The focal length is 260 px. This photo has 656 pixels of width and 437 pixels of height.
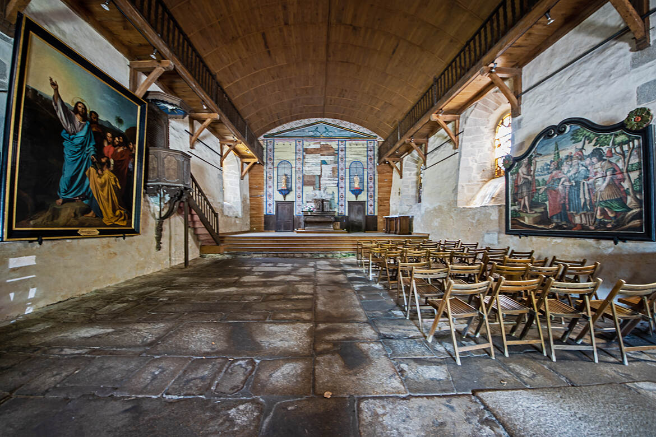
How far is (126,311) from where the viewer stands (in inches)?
122

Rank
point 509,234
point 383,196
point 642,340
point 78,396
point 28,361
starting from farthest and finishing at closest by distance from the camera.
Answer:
point 383,196, point 509,234, point 642,340, point 28,361, point 78,396

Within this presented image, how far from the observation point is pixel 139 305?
131 inches

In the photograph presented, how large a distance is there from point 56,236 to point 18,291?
0.70 meters

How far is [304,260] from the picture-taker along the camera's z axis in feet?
23.7

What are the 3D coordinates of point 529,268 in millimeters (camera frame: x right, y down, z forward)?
(2164, 533, 2789)

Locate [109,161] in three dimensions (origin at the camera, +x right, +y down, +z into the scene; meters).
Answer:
(-3.42, -0.90, 4.07)

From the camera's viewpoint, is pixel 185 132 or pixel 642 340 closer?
pixel 642 340

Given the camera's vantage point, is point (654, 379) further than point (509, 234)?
No

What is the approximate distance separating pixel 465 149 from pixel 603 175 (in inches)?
154

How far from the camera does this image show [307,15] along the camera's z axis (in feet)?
22.6

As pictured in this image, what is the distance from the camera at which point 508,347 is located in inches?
88.8

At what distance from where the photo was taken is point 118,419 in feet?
4.57

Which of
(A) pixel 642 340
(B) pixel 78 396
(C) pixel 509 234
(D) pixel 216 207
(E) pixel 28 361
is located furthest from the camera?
(D) pixel 216 207

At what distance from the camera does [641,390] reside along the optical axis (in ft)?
5.43

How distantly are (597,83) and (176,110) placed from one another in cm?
749

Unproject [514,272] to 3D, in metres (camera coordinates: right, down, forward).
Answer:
(2.02, 0.58, 2.81)

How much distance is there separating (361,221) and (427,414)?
12.4m

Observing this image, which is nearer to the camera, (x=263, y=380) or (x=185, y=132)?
(x=263, y=380)

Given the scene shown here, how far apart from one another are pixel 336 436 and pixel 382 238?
796cm

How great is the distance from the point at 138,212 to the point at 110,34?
3009mm

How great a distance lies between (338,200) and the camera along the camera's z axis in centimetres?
1372

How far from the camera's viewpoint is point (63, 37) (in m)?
3.61
